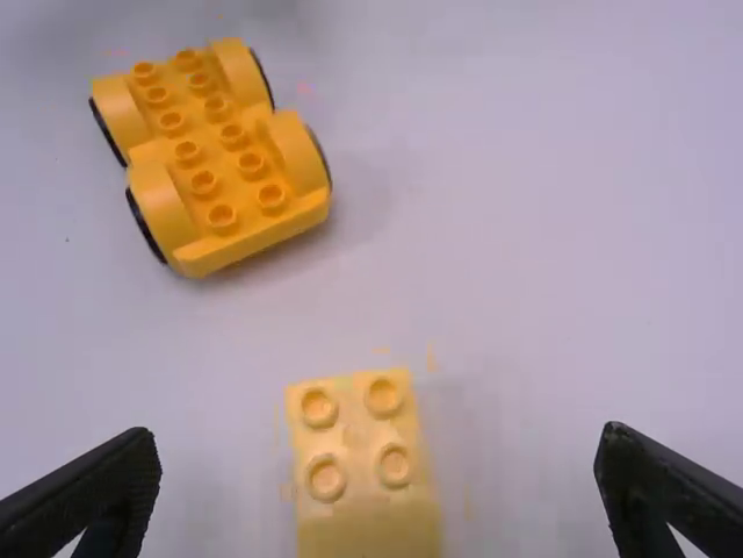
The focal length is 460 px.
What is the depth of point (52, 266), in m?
0.154
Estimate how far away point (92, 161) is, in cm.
17.8
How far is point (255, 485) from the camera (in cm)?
12.3
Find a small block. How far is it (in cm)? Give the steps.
Location: (362, 524)
Opposite edges: (293, 472), (427, 462)
Span in pixels = sqrt((427 - 293)^2 + (472 - 462)^2) = 134 px
Actual span ≈ 3.0 cm
Depth = focal length * actual span / span in pixels = 460 * 3.0 / 134 = 10.3 cm
